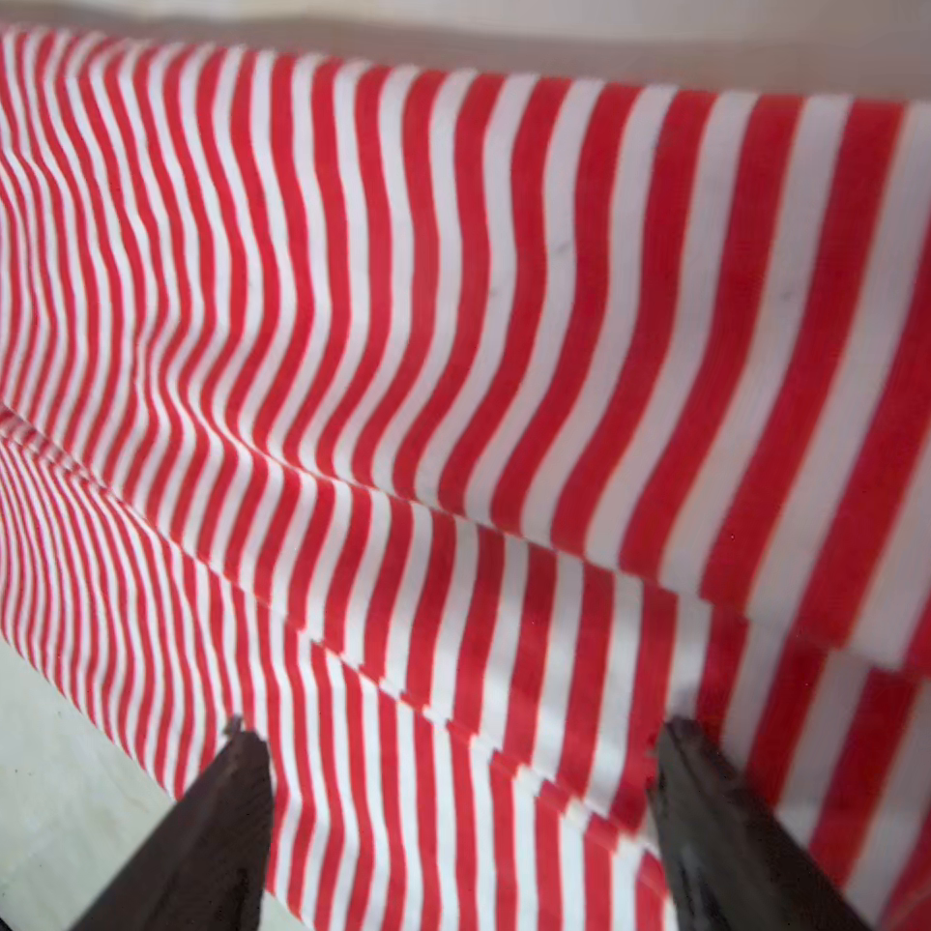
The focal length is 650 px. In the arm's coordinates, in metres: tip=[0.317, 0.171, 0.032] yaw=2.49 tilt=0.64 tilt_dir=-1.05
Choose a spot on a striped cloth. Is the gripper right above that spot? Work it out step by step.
Striped cloth: pixel (432, 420)
Going straight down, the gripper lands at: (535, 697)
Offset right in the picture ≈ -0.020 m
Offset up in the picture ≈ 0.043 m
Picture right, in the arm's axes = (cos(yaw), sin(yaw)) = (cos(2.49), sin(2.49)) = (-0.795, 0.606)
Picture up, in the arm's axes = (-sin(yaw), cos(yaw)) = (-0.606, -0.795)
Move = offset right * picture right + offset up * picture up = -0.020 * (-0.795, 0.606) + 0.043 * (-0.606, -0.795) = (-0.010, -0.046) m
Goal = tip + move = (0.317, 0.171) + (-0.010, -0.046) = (0.307, 0.125) m
Distance to move = sqrt((-0.010)^2 + (-0.046)^2) = 0.047 m
Lined up (within 0.02 m)? 0.047 >= 0.02, so no
